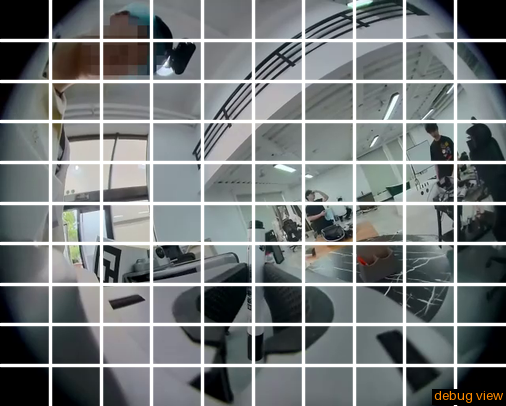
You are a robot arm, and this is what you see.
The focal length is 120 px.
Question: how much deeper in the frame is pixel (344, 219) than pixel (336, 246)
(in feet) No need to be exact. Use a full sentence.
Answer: From the camera, pixel (344, 219) is more distant than pixel (336, 246) by 11 feet.

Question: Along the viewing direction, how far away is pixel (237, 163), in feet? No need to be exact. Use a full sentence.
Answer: Pixel (237, 163) lies at roughly 9 feet from the camera.

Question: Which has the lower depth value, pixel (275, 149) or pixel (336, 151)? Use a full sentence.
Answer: Between pixel (336, 151) and pixel (275, 149), the nearer to the camera turns out to be pixel (275, 149).

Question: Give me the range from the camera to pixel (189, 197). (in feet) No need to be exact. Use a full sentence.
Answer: Pixel (189, 197) is at a depth of 8 feet.

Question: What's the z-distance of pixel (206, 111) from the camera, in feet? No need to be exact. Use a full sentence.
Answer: In camera coordinates, pixel (206, 111) has a depth of 9 feet.

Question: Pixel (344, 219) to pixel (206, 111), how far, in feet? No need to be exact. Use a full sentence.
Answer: From pixel (344, 219) to pixel (206, 111) it is 22 feet.

